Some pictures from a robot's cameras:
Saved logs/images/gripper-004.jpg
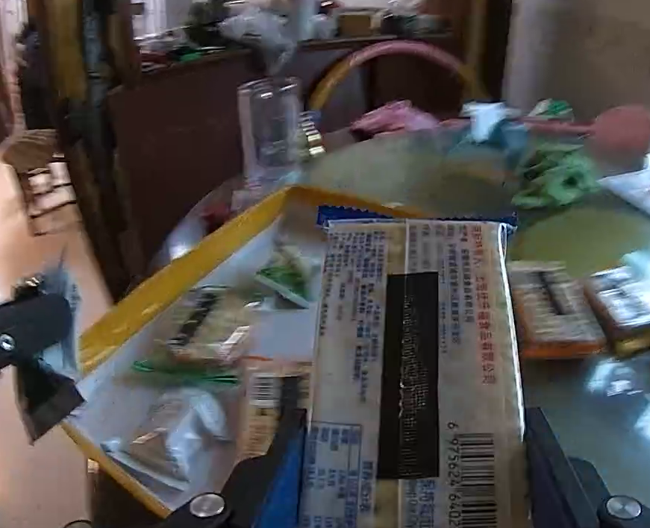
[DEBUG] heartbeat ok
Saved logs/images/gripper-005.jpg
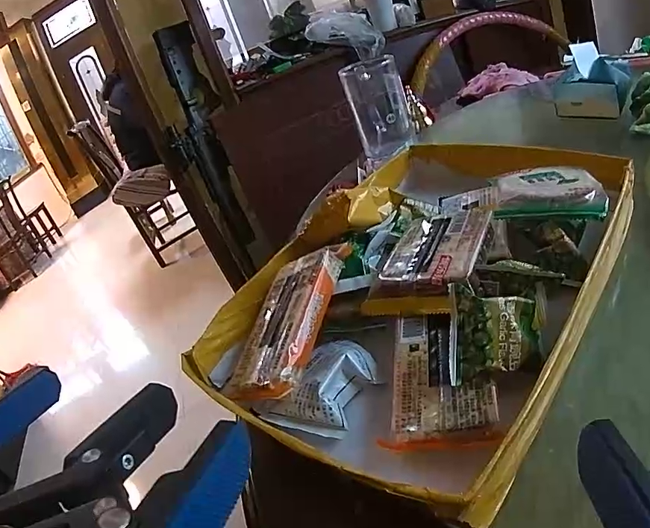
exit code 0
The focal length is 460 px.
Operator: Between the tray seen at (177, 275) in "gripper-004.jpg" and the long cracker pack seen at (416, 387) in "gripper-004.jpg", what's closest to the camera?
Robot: the long cracker pack
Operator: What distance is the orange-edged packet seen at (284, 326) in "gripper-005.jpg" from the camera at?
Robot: 29 cm
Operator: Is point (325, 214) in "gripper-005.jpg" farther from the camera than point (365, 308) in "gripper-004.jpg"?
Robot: yes
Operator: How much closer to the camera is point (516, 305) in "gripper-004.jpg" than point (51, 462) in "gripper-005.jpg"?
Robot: 122 cm
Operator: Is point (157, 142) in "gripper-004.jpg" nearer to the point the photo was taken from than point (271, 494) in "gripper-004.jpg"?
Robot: no
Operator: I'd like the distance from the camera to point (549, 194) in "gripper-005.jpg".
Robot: 28 cm
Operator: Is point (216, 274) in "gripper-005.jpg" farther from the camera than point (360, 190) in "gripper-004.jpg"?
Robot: yes
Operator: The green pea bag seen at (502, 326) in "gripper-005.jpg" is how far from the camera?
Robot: 22 cm
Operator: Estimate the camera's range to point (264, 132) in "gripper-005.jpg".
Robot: 133 cm
